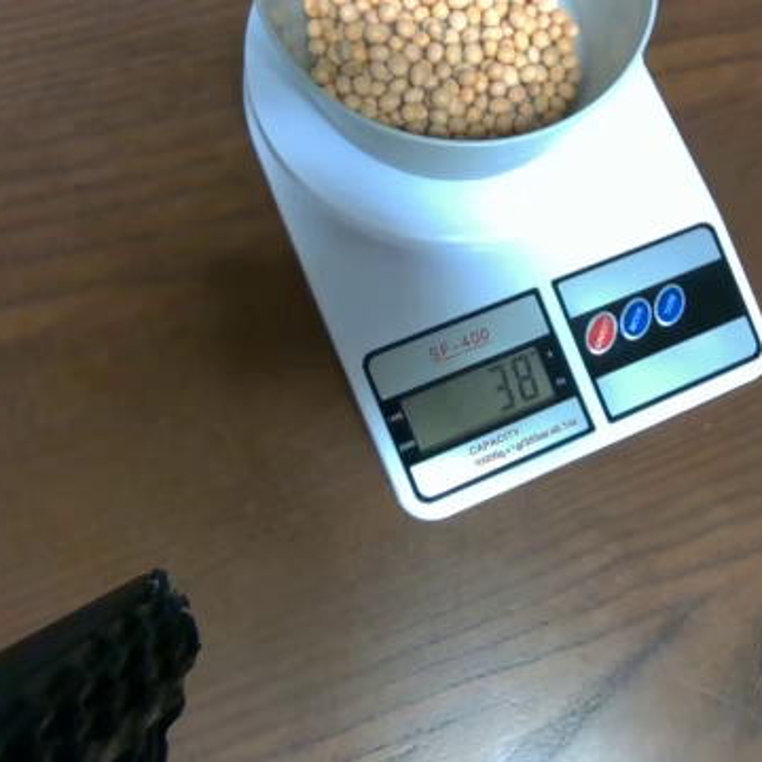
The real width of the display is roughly 0.021 m.
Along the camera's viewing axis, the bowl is 0.216 m out.
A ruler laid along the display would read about 0.051 m.
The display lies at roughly 0.242 m from the camera.
